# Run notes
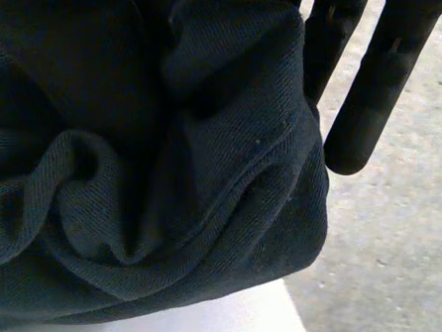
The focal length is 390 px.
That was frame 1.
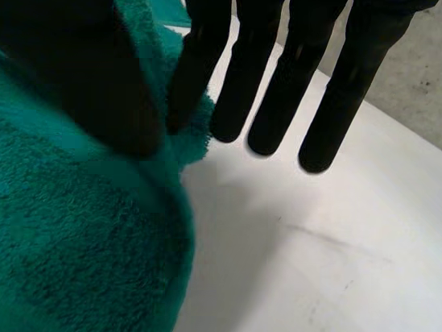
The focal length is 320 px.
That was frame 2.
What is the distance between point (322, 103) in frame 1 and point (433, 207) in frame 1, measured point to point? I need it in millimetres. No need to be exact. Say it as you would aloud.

Two hundred fifty-one millimetres.

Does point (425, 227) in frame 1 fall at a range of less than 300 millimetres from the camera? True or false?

False.

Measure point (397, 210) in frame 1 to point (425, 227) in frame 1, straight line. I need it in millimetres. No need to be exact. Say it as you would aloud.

Sixty-two millimetres.

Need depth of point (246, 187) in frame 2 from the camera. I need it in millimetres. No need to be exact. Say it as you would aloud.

One hundred ninety-eight millimetres.

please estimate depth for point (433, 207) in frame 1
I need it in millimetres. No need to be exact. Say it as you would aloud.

Five hundred ninety-one millimetres.

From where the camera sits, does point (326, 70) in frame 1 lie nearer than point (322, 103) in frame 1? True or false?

True.

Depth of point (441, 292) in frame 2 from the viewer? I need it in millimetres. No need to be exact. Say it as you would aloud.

One hundred ninety-nine millimetres.

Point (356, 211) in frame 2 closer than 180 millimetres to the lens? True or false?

False.

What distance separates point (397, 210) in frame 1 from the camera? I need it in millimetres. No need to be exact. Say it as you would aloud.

Five hundred eighty-five millimetres.

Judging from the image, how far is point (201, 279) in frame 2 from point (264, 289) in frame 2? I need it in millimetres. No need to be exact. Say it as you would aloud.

Thirty millimetres.

